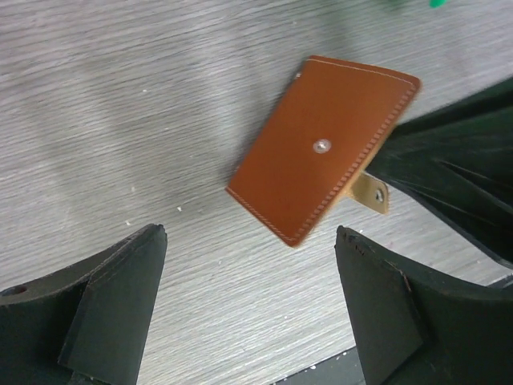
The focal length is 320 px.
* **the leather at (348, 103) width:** 0.103 meters
